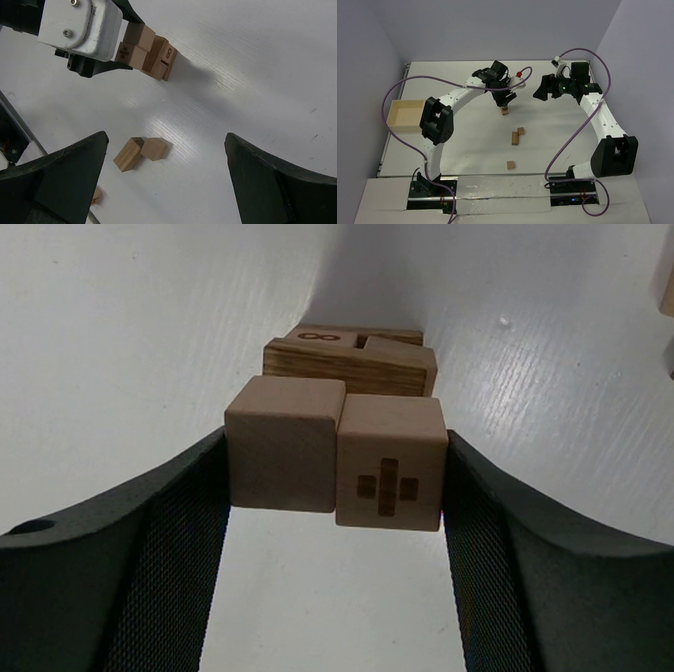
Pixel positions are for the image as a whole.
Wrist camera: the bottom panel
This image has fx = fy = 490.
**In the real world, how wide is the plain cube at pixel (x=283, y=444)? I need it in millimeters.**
Roughly 29 millimeters.

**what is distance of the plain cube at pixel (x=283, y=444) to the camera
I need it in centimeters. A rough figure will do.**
Looks like 13 centimeters.

